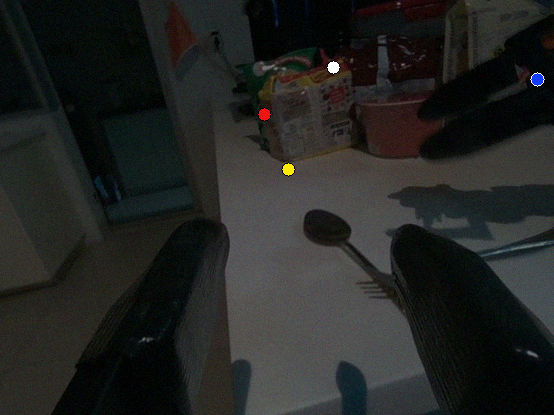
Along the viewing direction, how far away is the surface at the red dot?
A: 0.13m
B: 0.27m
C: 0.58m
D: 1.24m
C
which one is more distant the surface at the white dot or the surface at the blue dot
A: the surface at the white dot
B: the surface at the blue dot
A
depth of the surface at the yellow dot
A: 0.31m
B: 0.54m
B
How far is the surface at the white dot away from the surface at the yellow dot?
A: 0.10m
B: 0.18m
B
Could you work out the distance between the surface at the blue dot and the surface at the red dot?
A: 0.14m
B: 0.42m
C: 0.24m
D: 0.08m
B
